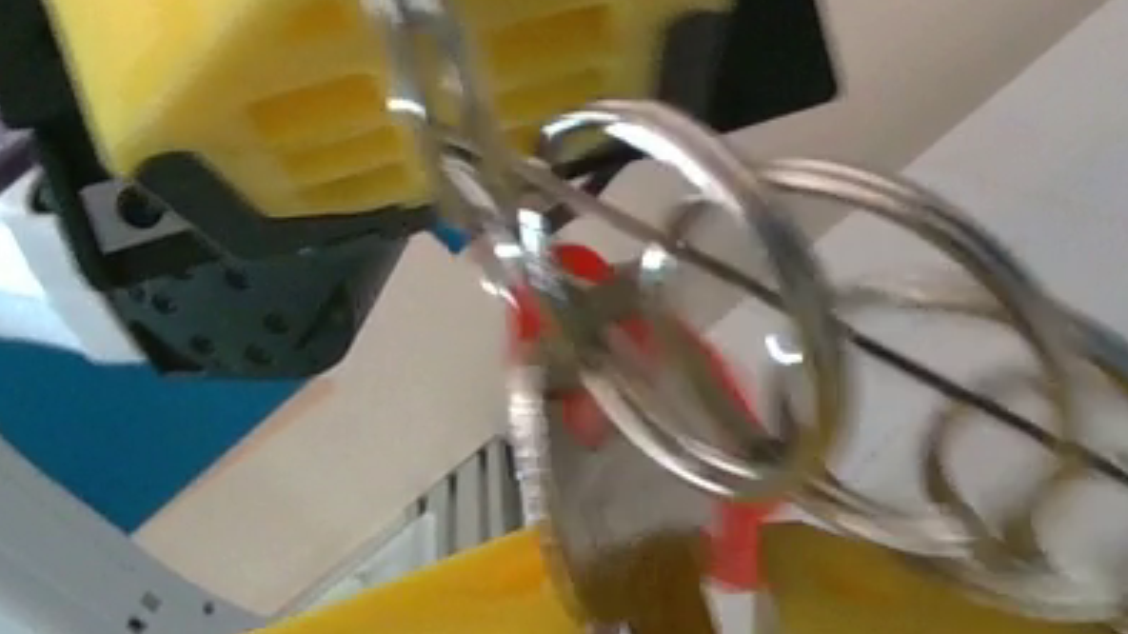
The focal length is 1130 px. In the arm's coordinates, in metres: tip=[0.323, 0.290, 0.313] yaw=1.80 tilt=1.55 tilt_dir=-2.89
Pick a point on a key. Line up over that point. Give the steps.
Key: at (635, 584)
Spot straight below the gripper: (687, 572)
Gap right in the picture: about 0.008 m (measured in the arm's xy plane; from this camera angle, the point appears left of the landing spot)
Gap up in the picture: about -0.017 m
Picture right, in the arm's axes = (cos(yaw), sin(yaw)) = (cos(1.80), sin(1.80)) = (-0.227, 0.974)
Picture up, in the arm's axes = (-sin(yaw), cos(yaw)) = (-0.974, -0.227)
Move = gap right * picture right + gap up * picture up = 0.008 * (-0.227, 0.974) + (-0.017) * (-0.974, -0.227) = (0.015, 0.012) m
Target = tip + move = (0.323, 0.290) + (0.015, 0.012) = (0.338, 0.302) m
Distance to move = sqrt(0.015^2 + 0.012^2) = 0.019 m
Lined up before moving (within 0.02 m)? 0.019 < 0.02, so yes
